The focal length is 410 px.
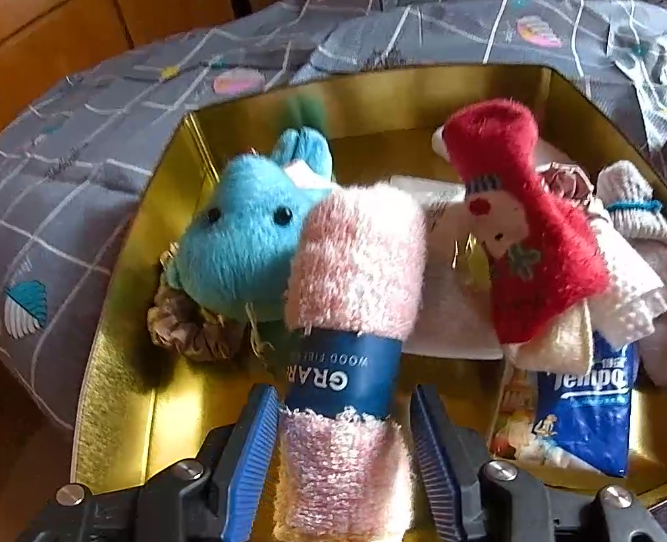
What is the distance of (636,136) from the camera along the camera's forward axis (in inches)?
9.43

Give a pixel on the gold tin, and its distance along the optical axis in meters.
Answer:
(122, 352), 0.170 meters

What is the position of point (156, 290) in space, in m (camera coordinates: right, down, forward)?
(-0.100, 0.011, 0.213)

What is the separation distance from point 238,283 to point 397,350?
7.2 centimetres

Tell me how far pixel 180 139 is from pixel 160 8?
826mm

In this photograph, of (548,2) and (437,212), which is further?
(548,2)

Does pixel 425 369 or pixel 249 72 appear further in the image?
pixel 249 72

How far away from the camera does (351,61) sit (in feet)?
1.286

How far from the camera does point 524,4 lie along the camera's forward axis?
397mm

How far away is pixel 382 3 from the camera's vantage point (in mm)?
503

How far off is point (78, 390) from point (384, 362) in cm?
20.0

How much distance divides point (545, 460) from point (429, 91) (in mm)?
253

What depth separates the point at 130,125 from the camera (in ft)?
1.329

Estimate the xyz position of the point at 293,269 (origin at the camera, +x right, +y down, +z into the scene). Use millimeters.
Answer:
(-14, 0, 140)

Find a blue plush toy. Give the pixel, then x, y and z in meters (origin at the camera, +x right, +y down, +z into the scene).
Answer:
(241, 240), at (-0.038, -0.013, 0.164)

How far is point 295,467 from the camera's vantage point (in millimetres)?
115

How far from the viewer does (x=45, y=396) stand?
217 mm

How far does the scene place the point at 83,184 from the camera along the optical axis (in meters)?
0.341

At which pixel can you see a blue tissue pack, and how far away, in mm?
[590,411], 114 mm

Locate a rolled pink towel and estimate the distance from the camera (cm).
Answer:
[353,299], 12.4 cm

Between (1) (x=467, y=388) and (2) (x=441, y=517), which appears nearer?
(2) (x=441, y=517)

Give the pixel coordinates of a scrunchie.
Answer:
(188, 332)

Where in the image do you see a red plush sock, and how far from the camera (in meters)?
[531, 247], 0.119 meters
